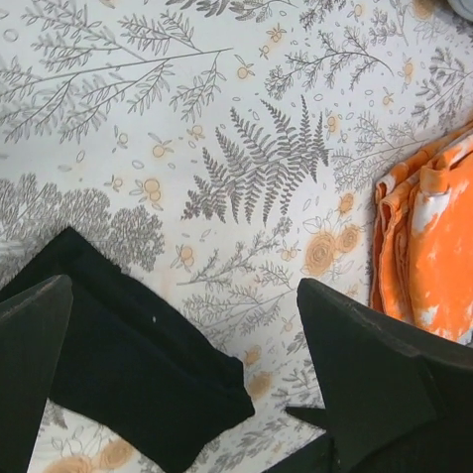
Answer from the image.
- Is the strip of image to the left of the black cloth at (139,371) wider than the strip to its right?
- No
- A puck slides from the orange cloth at (443,227) horizontally toward the right border of the image. Will it go over the image's central vertical line?
- No
